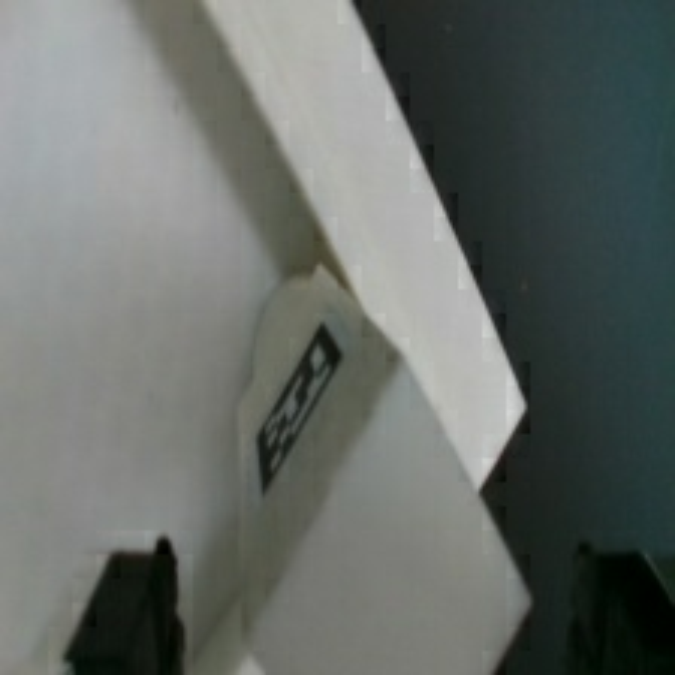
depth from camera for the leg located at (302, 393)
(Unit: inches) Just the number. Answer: 3.9
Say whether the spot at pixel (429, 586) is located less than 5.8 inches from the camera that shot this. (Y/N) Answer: Y
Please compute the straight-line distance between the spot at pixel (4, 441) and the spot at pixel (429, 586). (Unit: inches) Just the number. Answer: 5.3
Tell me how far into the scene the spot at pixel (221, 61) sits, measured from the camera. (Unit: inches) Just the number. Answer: 5.6
